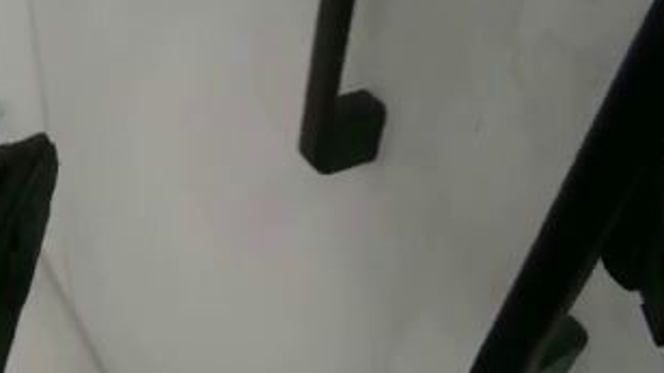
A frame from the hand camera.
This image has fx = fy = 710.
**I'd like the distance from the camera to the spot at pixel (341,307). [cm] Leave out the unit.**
24.3

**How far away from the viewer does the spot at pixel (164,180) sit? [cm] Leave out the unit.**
38.3

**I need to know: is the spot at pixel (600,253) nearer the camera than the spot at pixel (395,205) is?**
yes

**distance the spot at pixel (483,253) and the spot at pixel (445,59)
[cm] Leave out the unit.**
4.6

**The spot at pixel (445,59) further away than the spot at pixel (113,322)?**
no

